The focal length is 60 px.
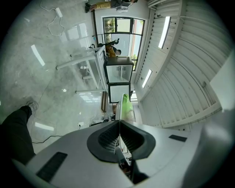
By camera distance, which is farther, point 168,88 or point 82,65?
point 168,88

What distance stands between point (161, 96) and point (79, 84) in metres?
3.13

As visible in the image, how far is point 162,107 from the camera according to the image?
2063 millimetres

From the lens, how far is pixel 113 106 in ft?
18.87

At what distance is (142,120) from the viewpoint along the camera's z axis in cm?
343.4

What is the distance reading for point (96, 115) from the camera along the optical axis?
239.9cm

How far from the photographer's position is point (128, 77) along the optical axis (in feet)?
3.72

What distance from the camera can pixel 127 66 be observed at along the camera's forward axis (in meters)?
1.04

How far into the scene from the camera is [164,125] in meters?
1.73

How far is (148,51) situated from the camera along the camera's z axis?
2607mm

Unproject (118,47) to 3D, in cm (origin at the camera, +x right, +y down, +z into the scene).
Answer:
(4.6, -276.4, 282.1)

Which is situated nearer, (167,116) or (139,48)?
(167,116)

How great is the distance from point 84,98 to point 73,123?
2.588 ft

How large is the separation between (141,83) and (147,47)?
255.2cm

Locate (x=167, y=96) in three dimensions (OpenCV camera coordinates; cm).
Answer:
(195.9, 15.4, 182.5)

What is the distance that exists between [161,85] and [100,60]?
2.62 metres

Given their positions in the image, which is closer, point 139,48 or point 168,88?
point 168,88
